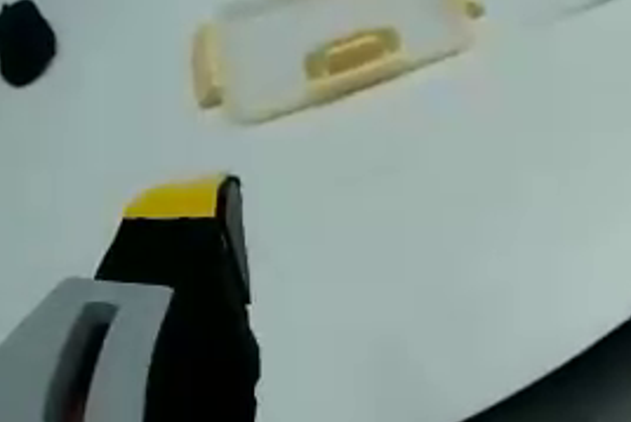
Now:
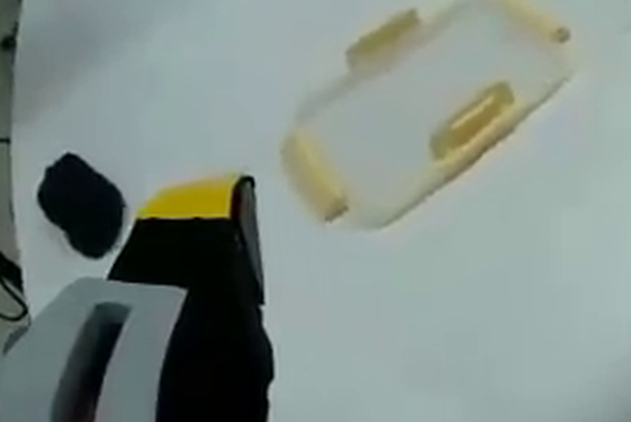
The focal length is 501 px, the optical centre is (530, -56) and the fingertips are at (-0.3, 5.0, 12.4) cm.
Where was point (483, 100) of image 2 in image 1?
[364, 37]
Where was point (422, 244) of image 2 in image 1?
[271, 149]
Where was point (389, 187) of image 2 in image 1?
[262, 93]
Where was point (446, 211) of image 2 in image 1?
[309, 128]
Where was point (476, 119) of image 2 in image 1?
[354, 52]
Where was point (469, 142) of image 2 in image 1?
[345, 73]
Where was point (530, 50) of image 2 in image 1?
[440, 15]
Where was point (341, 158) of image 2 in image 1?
[236, 59]
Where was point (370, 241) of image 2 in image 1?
[234, 135]
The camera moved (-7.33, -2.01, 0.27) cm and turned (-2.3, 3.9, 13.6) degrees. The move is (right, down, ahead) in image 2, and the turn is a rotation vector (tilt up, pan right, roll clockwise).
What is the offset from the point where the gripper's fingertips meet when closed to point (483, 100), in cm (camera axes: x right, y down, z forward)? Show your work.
In image 1: (364, 37)
Lens distortion: small
Corrected for the turn = (364, 37) rotated by (2.3, -3.9, -13.6) degrees = (352, 59)
Shift in x = 352 − 483 = -131 px
Pixels from centre = 352 − 530 = -178 px
Depth = (focal length × move right − pixels from centre × move ahead) ÷ shift = (501 × (-7.33) − (-178) × 0.27) ÷ (-131) = (-3672.33 − (-48.06)) ÷ (-131) = -3624.27 ÷ (-131) = 27.7 cm
Right of the camera ≈ -2.7 cm
Down from the camera ≈ 8.9 cm
Offset = (right, down, depth) − fingertips = (-2.7, 8.9, 27.7) − (-0.3, 5.0, 12.4) = (-2.4, 3.9, 15.3) cm
Between the fingers? no
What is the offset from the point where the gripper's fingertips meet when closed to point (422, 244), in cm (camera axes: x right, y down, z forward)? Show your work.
In image 1: (271, 149)
Lens distortion: too large to triangulate
Estimated depth ≈ 22.9 cm
Right of the camera ≈ -5.8 cm
Down from the camera ≈ 16.0 cm
Offset = (right, down, depth) − fingertips = (-5.8, 16.0, 22.9) − (-0.3, 5.0, 12.4) = (-5.5, 11.0, 10.5) cm
Between the fingers? no
